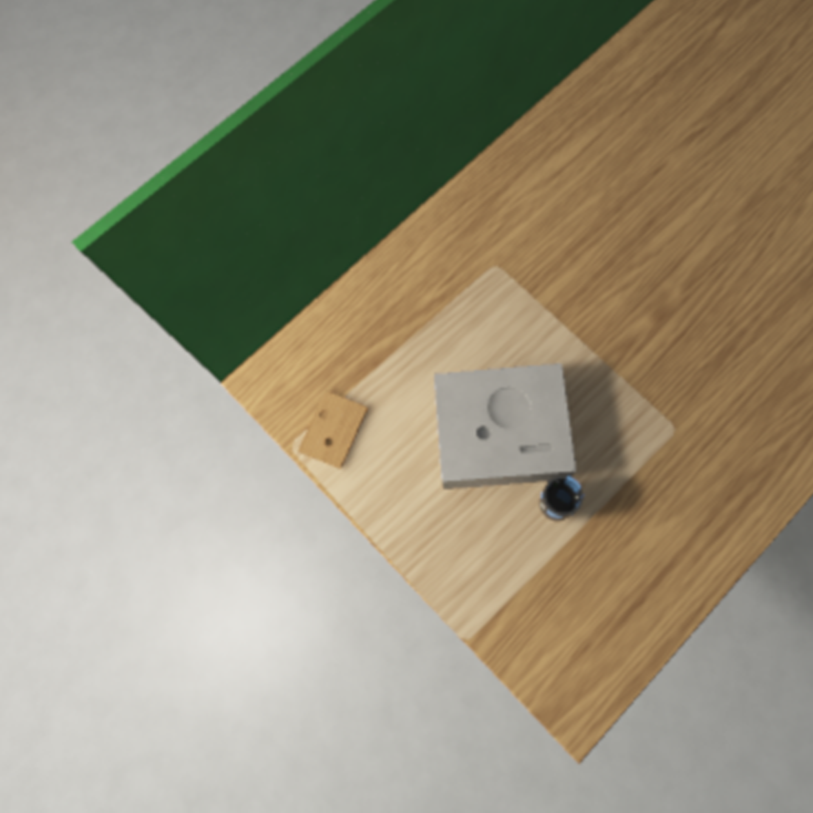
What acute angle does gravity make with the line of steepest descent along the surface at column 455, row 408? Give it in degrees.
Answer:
90
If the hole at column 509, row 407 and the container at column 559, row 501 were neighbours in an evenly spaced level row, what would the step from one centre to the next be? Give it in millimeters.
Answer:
127
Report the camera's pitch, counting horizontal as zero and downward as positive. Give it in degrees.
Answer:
73
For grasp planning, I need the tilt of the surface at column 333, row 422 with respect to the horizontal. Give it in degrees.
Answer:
2
